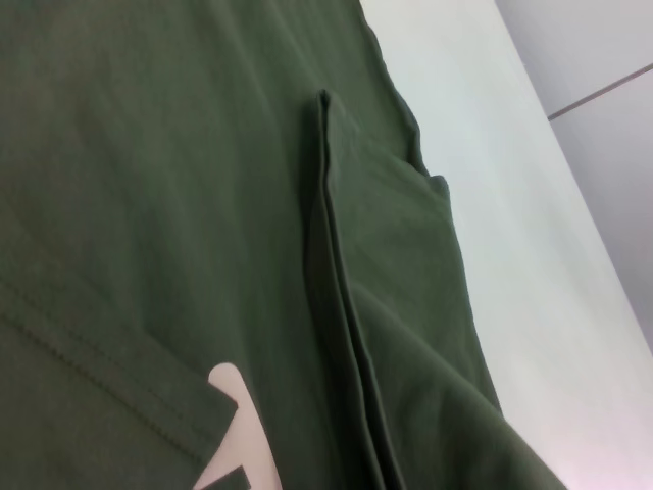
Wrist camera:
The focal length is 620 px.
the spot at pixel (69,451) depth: 6 inches
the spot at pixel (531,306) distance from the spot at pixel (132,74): 11 inches
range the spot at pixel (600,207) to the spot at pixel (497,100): 7 inches
